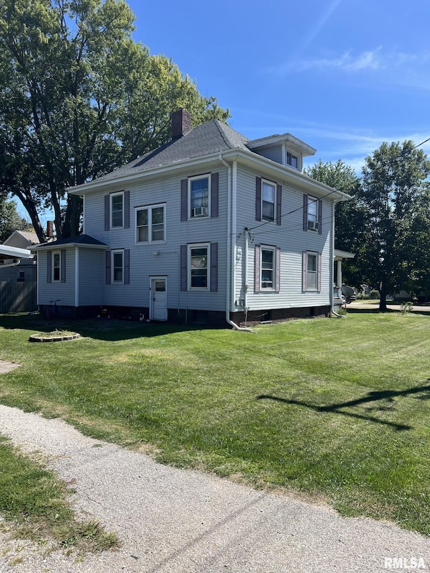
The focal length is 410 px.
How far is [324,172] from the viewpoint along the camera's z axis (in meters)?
34.6

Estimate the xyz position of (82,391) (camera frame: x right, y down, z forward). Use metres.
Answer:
(-1.96, 1.55, 6.04)

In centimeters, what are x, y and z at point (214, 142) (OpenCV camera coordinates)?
(-1, -541, 1530)

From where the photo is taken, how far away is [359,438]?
14.1 ft

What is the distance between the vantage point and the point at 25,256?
11141 mm

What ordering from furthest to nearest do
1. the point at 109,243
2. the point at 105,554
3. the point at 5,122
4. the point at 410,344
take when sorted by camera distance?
the point at 5,122, the point at 109,243, the point at 410,344, the point at 105,554

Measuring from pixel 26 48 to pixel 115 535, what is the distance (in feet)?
88.4

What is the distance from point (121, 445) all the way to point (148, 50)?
27.9m

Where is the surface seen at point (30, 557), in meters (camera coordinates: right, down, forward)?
(-1.09, 1.61, 2.42)

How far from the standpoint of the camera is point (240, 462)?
3725 millimetres

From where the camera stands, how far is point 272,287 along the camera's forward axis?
52.0 ft

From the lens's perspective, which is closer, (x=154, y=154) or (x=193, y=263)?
(x=193, y=263)

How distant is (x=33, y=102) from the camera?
76.7 ft

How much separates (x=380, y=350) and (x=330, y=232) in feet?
35.7

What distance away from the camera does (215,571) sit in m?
2.33

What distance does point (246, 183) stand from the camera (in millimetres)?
14398

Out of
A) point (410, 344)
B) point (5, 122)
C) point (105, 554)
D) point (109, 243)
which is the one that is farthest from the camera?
point (5, 122)

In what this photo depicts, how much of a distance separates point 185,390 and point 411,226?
27.8 metres

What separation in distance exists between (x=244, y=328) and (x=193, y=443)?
31.6 feet

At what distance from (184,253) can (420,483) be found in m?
12.6

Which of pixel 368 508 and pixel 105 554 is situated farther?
pixel 368 508

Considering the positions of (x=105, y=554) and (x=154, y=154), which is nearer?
(x=105, y=554)

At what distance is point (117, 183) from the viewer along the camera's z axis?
56.4ft
